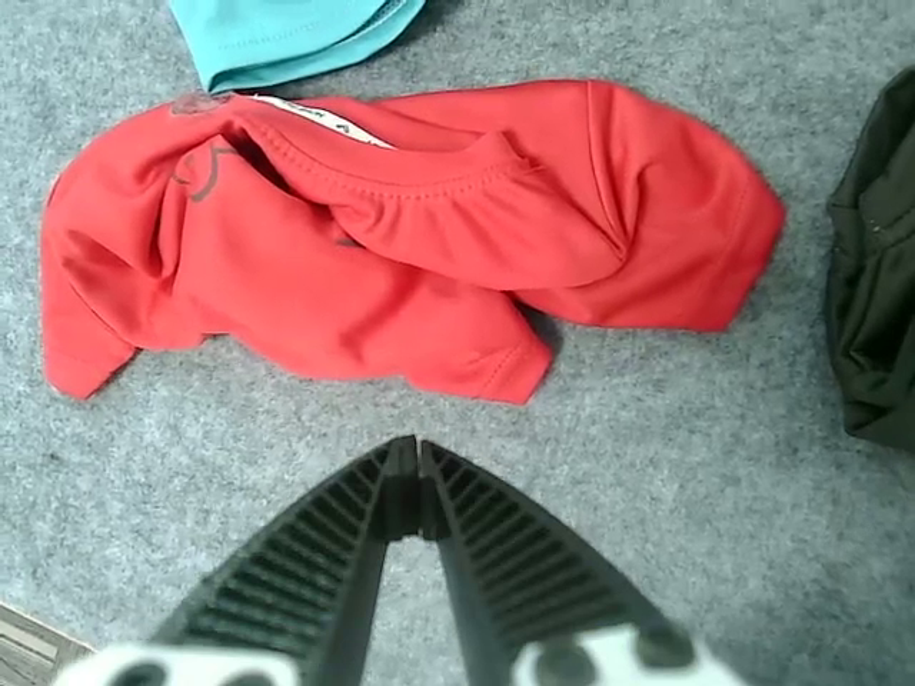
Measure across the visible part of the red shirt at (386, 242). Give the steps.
Actual size ≈ 28.7 cm
Edge pixels: (40, 242), (777, 242)
Apparent size = 777 − 40 = 737 px
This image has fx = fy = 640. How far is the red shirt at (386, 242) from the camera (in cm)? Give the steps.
Depth = focal length × actual size / apparent size = 640 × 28.7 / 737 = 24.9 cm
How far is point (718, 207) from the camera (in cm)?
23.2
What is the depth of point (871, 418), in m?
0.232
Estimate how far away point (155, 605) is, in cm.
29.0
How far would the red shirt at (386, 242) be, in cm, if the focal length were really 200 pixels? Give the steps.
Depth = focal length × actual size / apparent size = 200 × 28.7 / 737 = 7.8 cm
